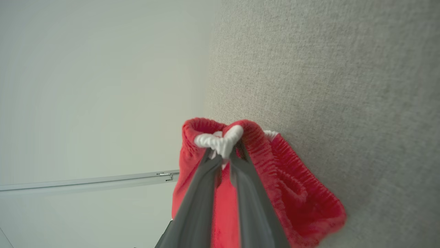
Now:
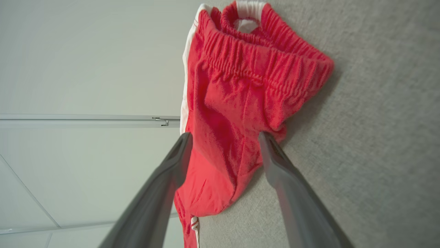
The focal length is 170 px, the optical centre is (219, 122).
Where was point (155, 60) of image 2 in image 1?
[159, 124]
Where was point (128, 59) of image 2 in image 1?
[134, 126]
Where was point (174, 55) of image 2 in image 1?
[176, 117]
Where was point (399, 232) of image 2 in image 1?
out of view
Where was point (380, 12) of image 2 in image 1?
[363, 163]
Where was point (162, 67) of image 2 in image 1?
[166, 129]
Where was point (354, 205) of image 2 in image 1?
out of view
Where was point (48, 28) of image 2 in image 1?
[60, 109]
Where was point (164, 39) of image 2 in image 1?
[166, 105]
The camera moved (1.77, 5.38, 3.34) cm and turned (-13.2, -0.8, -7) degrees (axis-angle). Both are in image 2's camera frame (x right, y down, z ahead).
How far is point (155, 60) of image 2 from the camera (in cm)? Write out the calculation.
Same point in image 1: (159, 124)
Lens distortion: small
Corrected for the turn = (159, 124) rotated by (13.2, 0.8, 7) degrees = (163, 77)
Disparity in y = 77 - 60 = 17 px
Pixels from centre = 77 - 122 = -45 px
Depth = (focal length * move down - pixels from centre * move ahead) / disparity = (170 * 5.38 - (-45) * 3.34) / 17 = (914.6 - (-150.3)) / 17 = 1064.9 / 17 = 62.6 cm
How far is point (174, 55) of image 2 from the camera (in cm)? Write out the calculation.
Same point in image 1: (176, 117)
Lens distortion: small
Corrected for the turn = (176, 117) rotated by (13.2, 0.8, 7) degrees = (180, 72)
Disparity in y = 72 - 55 = 17 px
Pixels from centre = 72 - 122 = -50 px
Depth = (focal length * move down - pixels from centre * move ahead) / disparity = (170 * 5.38 - (-50) * 3.34) / 17 = (914.6 - (-167)) / 17 = 1081.6 / 17 = 63.6 cm
